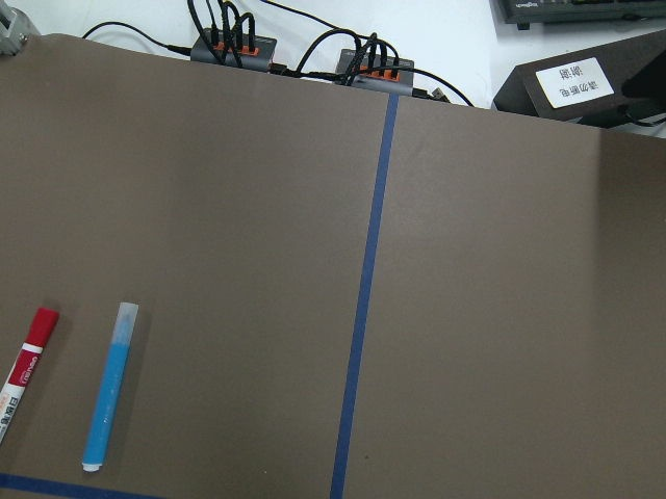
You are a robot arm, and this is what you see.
lens-to-spot at (259, 306) distance (m): 0.423
the spot at (77, 246) camera distance (m): 0.427
the spot at (573, 101) observed depth (m): 0.538
the spot at (59, 175) distance to camera (m): 0.444
nearer to lens (the spot at (258, 437) / the spot at (644, 167)): spot at (258, 437)
the spot at (40, 323) distance from viewpoint (m): 0.398
